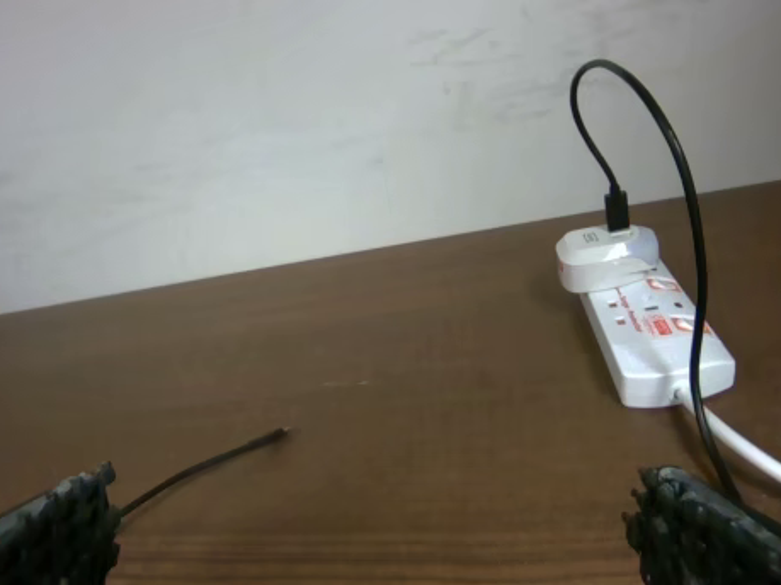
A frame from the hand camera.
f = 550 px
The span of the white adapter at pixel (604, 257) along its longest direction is 71 mm.
